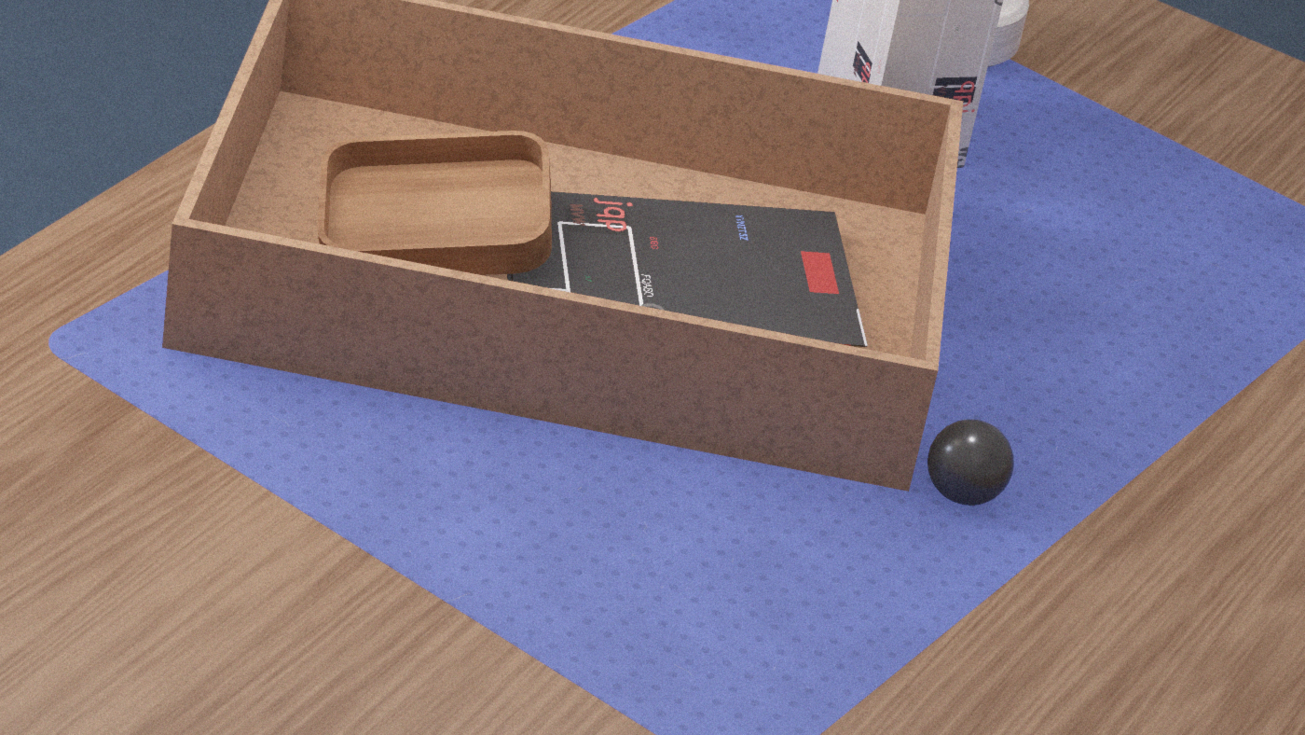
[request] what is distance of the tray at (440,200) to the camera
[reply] 1.85 m
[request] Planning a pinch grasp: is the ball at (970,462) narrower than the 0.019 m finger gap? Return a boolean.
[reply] False
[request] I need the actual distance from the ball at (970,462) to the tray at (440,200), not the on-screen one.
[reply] 0.33 m
